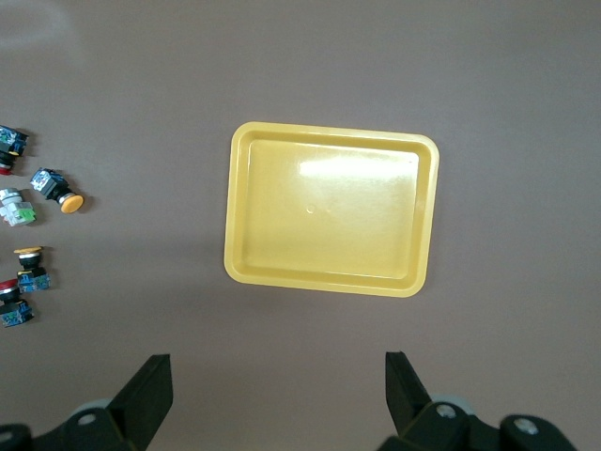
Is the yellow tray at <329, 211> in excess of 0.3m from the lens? Yes
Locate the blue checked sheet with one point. This photo doesn't show any blue checked sheet.
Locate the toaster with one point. There isn't a toaster in this view.
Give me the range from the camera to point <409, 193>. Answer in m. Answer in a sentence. Measured from the camera, point <409, 193> is 0.603m away.
